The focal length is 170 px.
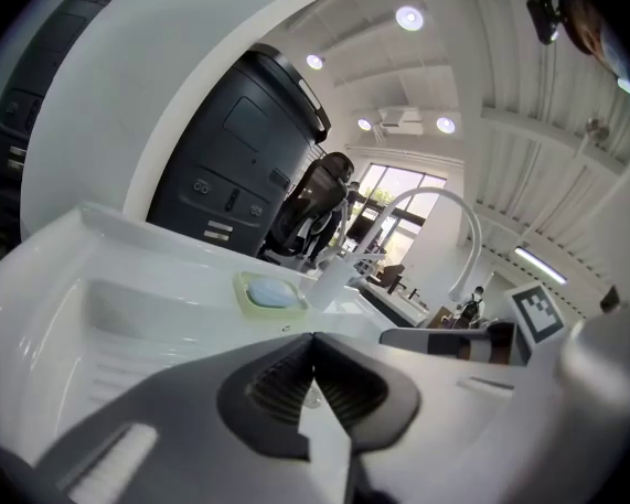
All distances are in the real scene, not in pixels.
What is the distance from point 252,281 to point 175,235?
0.134 meters

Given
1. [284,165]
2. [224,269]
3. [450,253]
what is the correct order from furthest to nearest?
[450,253]
[284,165]
[224,269]

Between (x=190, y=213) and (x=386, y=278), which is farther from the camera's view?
(x=386, y=278)

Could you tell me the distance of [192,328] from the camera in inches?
6.37

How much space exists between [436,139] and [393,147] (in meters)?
1.557

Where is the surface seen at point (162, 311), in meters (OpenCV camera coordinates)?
(-0.166, 0.065, 0.136)

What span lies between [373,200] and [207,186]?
6519 millimetres

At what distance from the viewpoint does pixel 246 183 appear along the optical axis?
54.2 centimetres

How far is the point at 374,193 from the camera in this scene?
20.343ft

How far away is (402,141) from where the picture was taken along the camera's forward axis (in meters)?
5.142

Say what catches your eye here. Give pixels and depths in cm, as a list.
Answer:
- soap dish [269, 295]: 24.5 cm

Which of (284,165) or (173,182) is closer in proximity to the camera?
(173,182)

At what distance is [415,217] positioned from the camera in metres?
5.251

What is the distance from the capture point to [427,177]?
5115 mm

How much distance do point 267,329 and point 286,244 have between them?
0.978 m

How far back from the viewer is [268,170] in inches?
22.83

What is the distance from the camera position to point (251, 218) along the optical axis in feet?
2.085

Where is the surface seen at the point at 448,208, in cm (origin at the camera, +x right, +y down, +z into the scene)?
(428.2, -138.9, 449.2)
